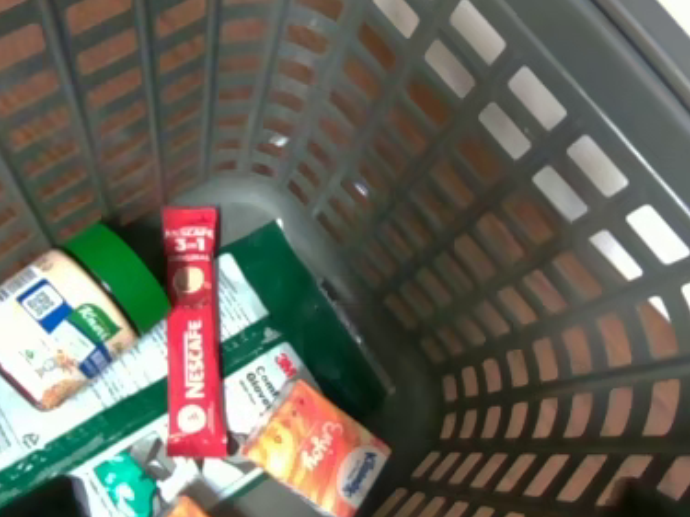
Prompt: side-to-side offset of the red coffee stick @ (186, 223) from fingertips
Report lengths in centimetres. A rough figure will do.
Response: left 10

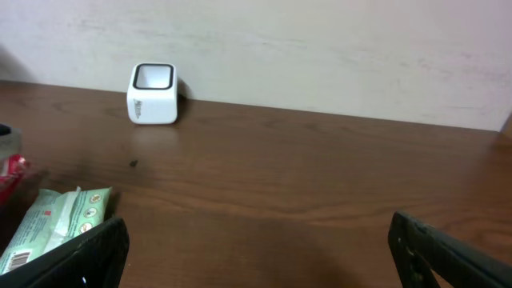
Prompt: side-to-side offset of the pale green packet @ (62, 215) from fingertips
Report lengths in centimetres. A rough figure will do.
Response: left 20

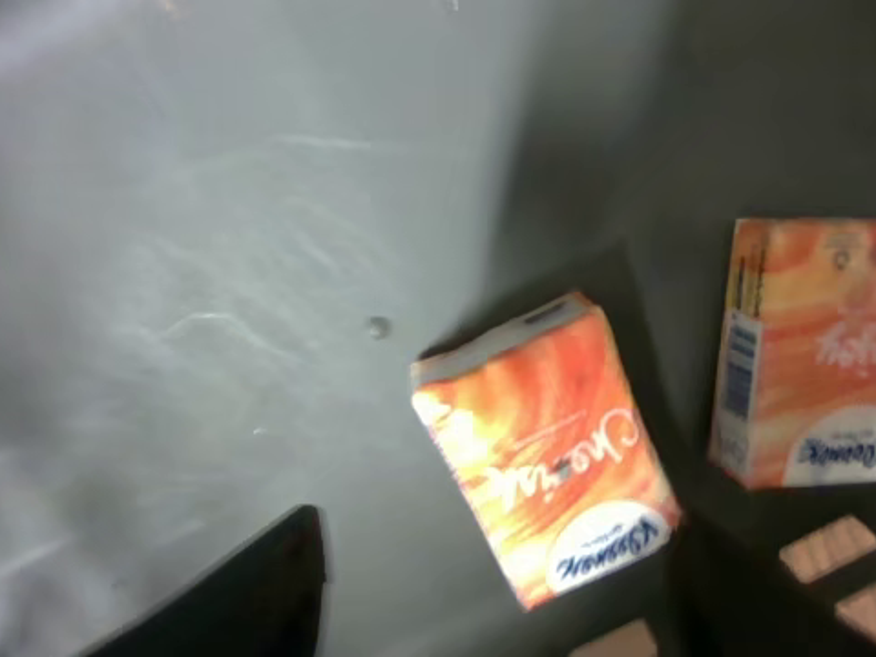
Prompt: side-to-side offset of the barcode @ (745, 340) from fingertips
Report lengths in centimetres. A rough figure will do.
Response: right 7

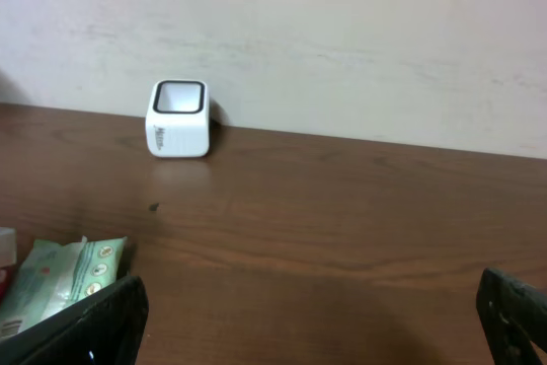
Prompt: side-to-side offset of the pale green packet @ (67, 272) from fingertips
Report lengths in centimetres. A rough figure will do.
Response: left 20

